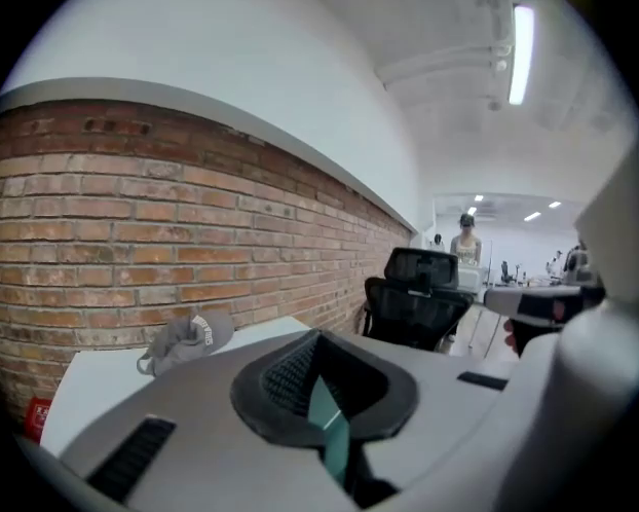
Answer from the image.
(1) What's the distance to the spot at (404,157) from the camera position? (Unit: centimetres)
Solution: 151.9 cm
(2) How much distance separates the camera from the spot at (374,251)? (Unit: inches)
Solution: 52.8 in
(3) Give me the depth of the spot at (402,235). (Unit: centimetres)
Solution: 205.8 cm
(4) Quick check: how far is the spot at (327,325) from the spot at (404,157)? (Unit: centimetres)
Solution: 194.8 cm
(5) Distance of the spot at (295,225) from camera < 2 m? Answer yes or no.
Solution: yes
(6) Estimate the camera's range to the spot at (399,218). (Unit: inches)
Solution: 60.5 in
